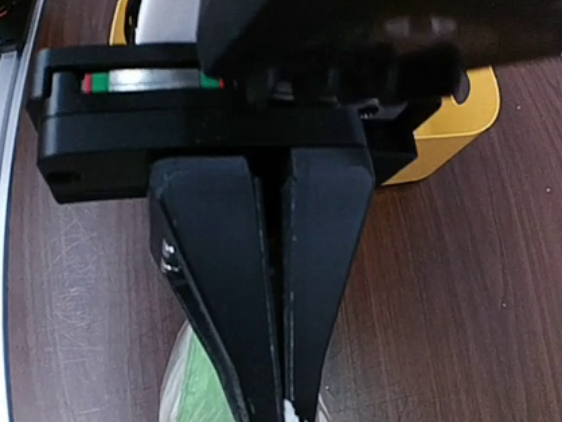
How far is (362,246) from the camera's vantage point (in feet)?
1.33

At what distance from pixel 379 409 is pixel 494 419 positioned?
0.11 metres

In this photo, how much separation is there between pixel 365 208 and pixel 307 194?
1.3cm

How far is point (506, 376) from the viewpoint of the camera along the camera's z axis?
1.219 feet

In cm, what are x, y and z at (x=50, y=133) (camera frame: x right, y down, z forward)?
(-4.4, -1.5, 7.8)

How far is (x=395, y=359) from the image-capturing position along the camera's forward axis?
0.37 meters

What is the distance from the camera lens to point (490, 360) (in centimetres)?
37.6

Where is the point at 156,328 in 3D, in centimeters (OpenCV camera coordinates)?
(-10.4, 9.7, 36.2)

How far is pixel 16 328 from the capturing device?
346 millimetres

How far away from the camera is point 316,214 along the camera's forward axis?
0.303 feet

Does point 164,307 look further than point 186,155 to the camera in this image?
Yes

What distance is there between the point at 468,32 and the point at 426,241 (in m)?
0.40

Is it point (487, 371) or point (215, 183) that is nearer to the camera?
point (215, 183)

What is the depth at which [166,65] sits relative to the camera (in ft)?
0.29

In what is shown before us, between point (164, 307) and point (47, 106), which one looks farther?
point (164, 307)

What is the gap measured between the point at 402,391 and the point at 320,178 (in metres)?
0.33

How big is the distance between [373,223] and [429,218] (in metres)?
0.06

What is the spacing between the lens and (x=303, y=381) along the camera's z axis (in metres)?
0.09

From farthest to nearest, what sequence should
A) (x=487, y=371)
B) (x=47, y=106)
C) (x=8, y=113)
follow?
(x=8, y=113) → (x=487, y=371) → (x=47, y=106)

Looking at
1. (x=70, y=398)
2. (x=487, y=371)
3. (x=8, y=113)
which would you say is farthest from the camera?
(x=8, y=113)

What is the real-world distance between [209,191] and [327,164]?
25 mm

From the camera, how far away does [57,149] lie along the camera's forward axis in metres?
0.08

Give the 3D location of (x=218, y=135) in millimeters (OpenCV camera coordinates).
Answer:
(-12, -15, 88)
